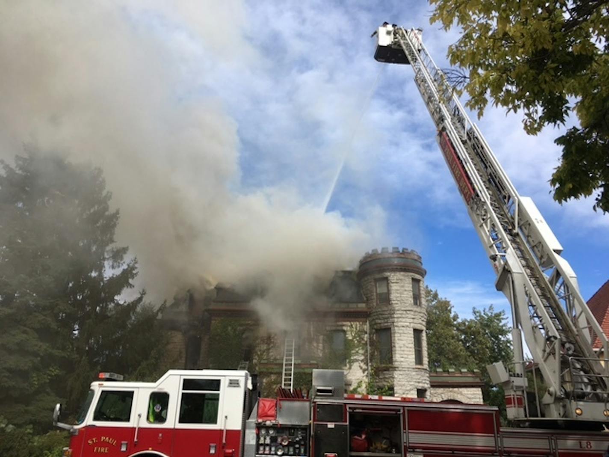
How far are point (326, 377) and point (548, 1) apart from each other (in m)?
6.70

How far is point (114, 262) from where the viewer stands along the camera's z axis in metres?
19.8

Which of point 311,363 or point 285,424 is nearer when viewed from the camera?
point 285,424

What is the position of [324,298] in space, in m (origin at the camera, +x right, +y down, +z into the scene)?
(1.05, 3.70, 23.91)

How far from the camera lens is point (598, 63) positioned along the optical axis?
579cm

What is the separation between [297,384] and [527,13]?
62.7 feet

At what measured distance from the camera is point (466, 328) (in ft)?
107

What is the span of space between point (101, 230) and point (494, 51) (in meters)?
17.9

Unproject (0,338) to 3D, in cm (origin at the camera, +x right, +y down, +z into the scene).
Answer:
(-1009, 366, 1500)

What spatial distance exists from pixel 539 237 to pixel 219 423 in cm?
698

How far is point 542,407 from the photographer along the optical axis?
26.1ft

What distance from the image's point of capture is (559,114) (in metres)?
6.40

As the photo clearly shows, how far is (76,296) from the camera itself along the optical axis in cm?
1850

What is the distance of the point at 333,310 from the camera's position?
23.3 m

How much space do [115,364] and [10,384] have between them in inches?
166

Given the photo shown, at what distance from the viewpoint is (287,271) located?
2350 centimetres

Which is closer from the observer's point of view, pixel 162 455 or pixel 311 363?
pixel 162 455

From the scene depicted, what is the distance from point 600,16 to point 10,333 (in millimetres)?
17914

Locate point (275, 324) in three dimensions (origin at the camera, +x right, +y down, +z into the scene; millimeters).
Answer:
(-1474, 4851, 22719)

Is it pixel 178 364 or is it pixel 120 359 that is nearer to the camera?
pixel 120 359

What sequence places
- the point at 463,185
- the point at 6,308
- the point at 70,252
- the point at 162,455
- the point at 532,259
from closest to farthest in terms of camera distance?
the point at 162,455, the point at 532,259, the point at 463,185, the point at 6,308, the point at 70,252

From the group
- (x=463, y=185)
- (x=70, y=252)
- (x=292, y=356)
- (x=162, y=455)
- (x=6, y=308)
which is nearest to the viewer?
(x=162, y=455)

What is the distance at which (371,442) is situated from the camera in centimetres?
808
